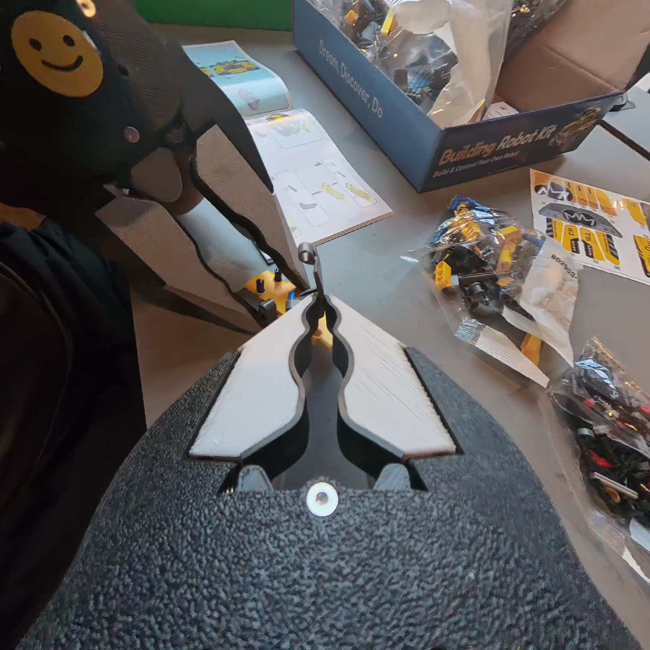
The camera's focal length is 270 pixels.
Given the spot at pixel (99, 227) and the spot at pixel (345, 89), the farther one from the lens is the spot at pixel (345, 89).
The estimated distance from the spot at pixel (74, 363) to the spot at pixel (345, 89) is 40.1 cm.
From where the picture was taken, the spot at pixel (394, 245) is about 23.1 cm away.
